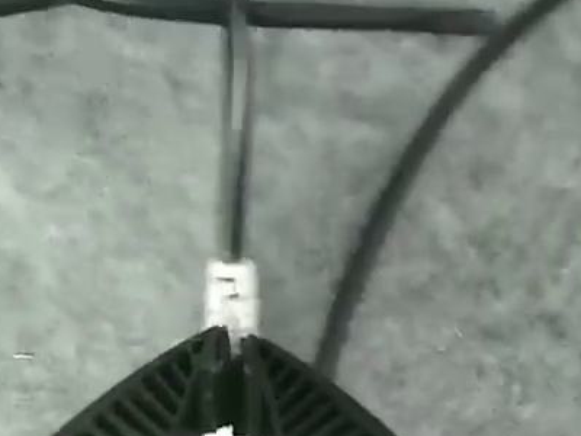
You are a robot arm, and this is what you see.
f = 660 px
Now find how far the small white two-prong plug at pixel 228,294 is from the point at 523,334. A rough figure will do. About 7 cm apart.
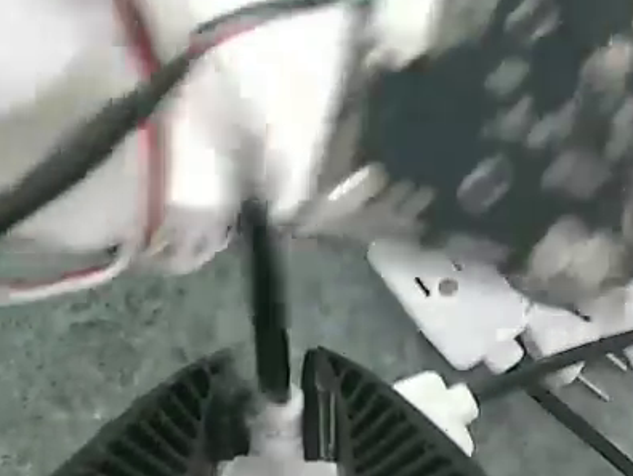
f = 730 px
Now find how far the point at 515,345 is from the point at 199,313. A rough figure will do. About 10 cm apart.
